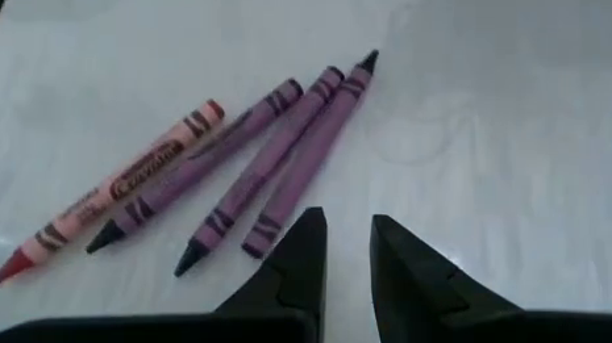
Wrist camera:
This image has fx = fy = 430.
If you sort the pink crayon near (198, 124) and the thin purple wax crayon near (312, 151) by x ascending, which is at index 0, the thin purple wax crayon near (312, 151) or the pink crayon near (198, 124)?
The pink crayon
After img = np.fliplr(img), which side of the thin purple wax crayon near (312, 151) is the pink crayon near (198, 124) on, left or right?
Right
